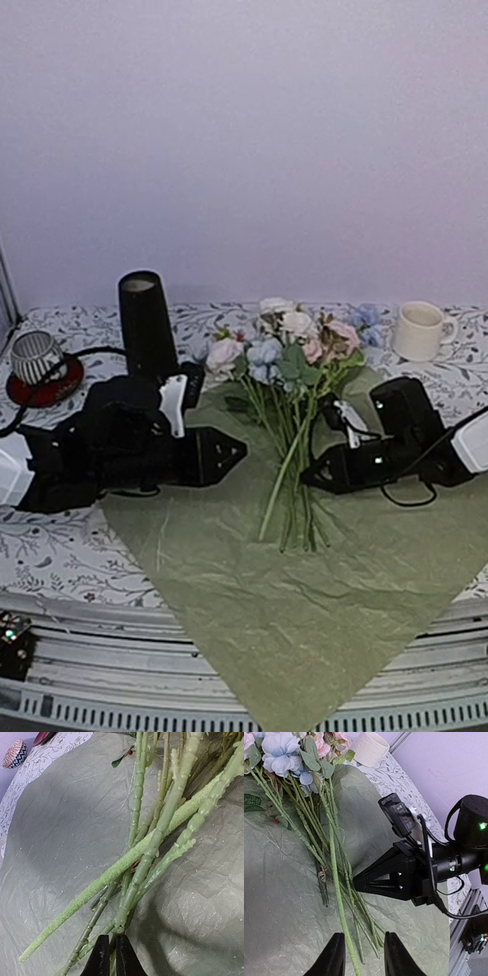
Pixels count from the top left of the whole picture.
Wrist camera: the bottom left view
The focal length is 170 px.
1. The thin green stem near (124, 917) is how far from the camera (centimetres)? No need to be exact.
Approx. 9 centimeters
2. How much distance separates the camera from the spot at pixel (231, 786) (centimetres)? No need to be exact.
Approx. 10 centimeters
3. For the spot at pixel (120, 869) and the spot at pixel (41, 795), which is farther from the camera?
The spot at pixel (41, 795)
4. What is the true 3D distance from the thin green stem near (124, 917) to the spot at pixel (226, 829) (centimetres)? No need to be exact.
Approx. 8 centimeters
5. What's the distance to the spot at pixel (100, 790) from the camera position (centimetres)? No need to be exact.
Approx. 17 centimeters
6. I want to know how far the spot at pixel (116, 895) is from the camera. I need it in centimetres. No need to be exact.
Approx. 12 centimeters
